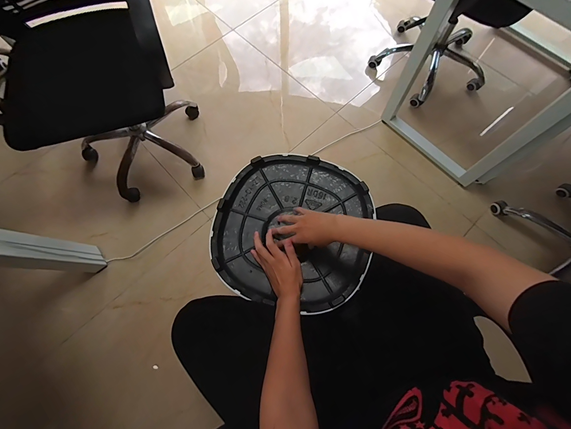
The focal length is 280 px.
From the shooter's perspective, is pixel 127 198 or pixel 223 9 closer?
pixel 127 198

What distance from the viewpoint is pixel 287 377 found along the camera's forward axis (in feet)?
1.40

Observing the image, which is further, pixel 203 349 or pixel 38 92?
pixel 38 92

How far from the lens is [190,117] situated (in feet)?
4.61

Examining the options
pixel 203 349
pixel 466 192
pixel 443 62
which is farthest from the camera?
pixel 443 62

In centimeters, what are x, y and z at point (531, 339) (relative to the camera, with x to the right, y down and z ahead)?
(26.2, 13.2, 30.0)

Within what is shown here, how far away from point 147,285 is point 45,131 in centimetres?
67.0

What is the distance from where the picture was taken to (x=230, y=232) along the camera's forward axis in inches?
28.46

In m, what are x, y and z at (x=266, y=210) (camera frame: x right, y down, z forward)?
(-0.049, -0.011, 0.747)

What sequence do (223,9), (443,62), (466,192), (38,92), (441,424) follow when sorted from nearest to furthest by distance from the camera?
(441,424), (38,92), (466,192), (443,62), (223,9)

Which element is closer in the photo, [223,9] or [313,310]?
[313,310]

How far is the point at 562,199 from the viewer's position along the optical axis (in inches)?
48.38

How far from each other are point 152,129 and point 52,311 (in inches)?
33.11

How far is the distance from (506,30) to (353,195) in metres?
1.70

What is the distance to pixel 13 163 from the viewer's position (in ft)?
5.48

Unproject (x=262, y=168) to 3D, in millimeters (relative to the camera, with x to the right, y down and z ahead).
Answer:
(-64, -129, 780)

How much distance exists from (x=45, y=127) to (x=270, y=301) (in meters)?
0.87

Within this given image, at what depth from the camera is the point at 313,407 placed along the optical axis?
40.4 cm

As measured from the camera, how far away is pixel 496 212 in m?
1.22

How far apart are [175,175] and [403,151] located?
109.9cm

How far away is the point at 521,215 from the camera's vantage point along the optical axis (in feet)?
3.78

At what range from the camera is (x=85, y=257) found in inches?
43.36

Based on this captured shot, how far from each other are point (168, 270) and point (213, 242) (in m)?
0.63
